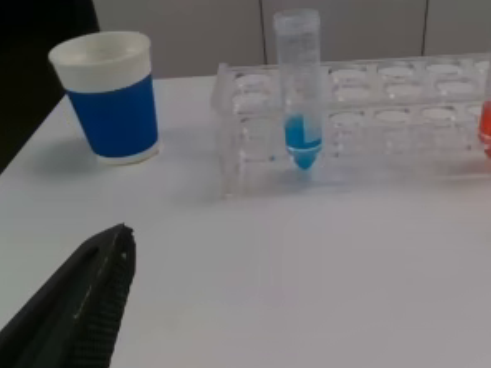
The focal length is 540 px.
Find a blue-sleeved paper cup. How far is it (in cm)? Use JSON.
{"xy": [120, 135], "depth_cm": 44.2}
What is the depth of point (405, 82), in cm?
39.8
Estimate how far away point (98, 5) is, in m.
1.076
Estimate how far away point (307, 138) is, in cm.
39.3
